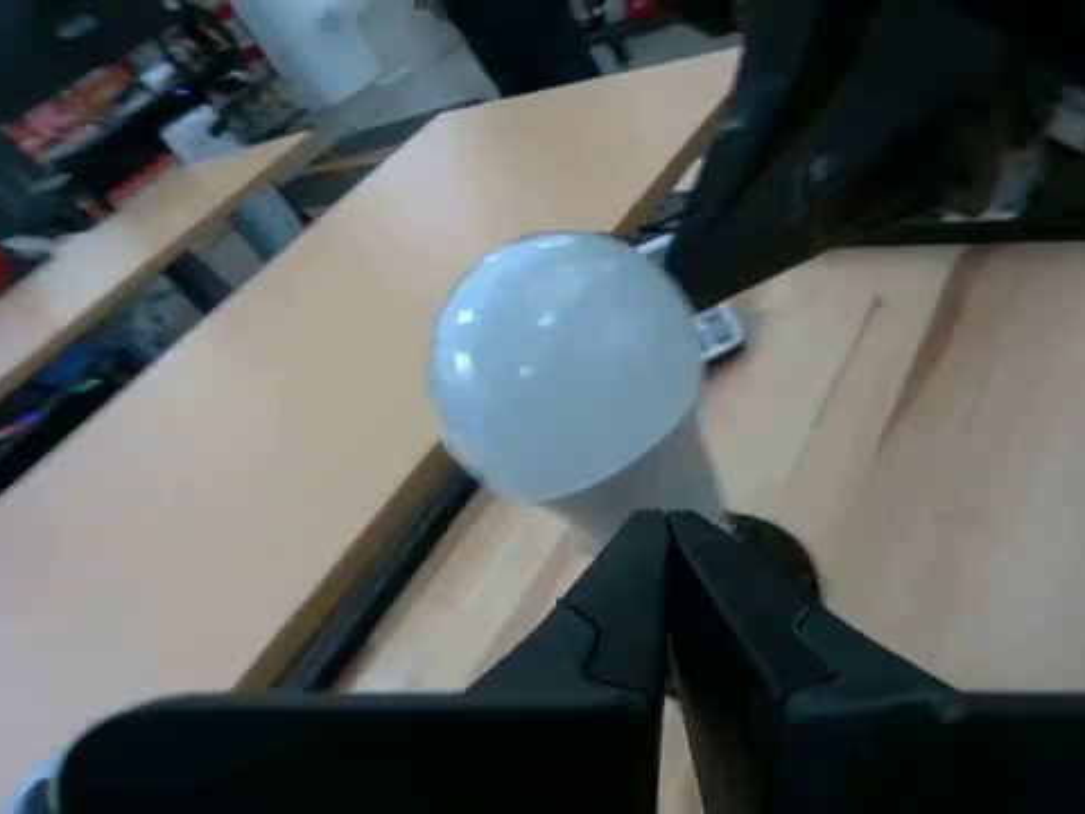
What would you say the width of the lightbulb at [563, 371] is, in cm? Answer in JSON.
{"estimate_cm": 5.1}
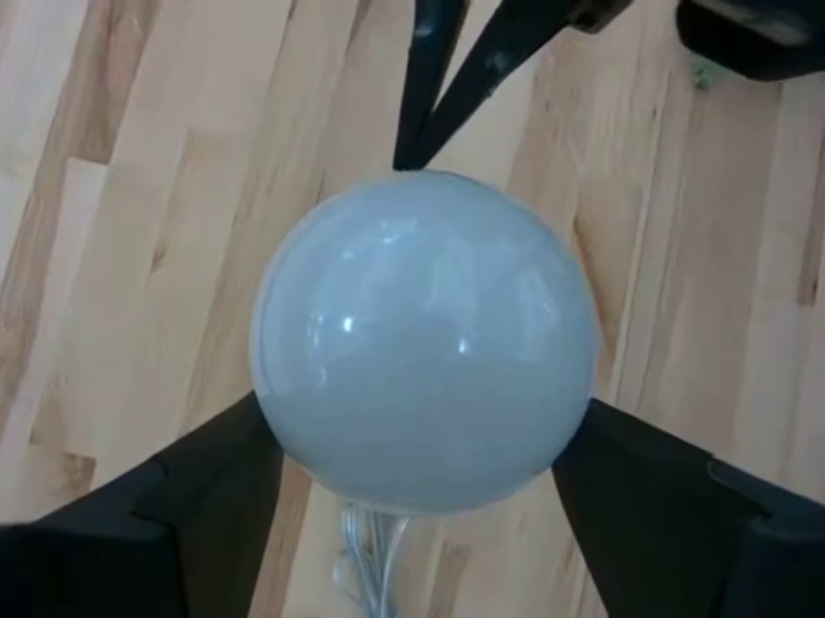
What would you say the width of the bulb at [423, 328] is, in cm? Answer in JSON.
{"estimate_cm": 5.6}
